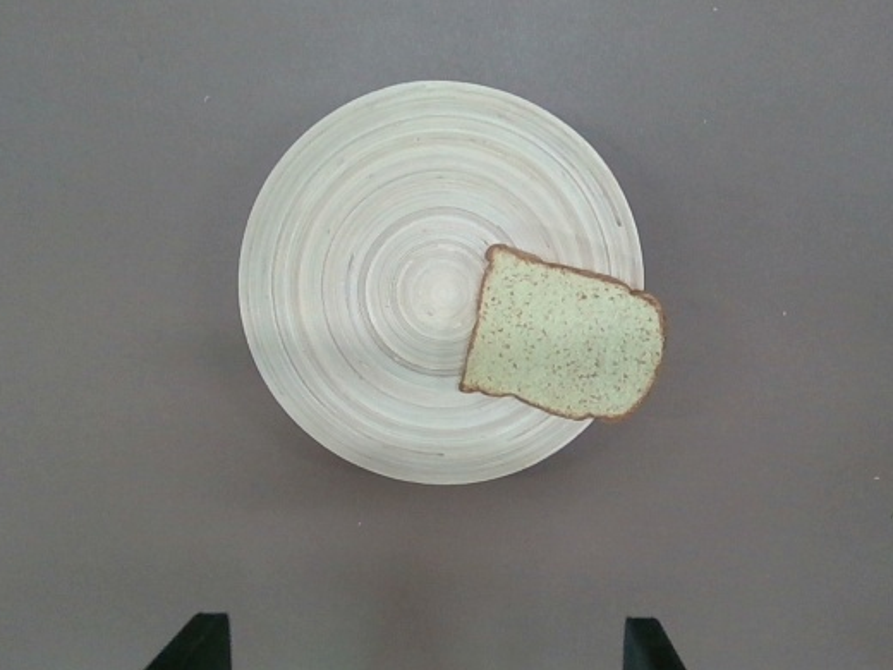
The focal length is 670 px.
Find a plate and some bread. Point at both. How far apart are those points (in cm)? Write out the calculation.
Plate: at (376, 217), depth: about 49.6 cm
Bread: at (567, 341), depth: about 49.2 cm
Offset in the image plane: about 16.9 cm
Depth offset = 49.6 - 49.2 = 0.4 cm
Total distance = sqrt(offset in the image plane^2 + depth offset^2) = sqrt(16.9^2 + 0.4^2) = 16.9 cm
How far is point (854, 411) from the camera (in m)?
0.566
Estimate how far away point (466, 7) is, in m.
0.470
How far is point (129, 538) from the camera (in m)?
0.584
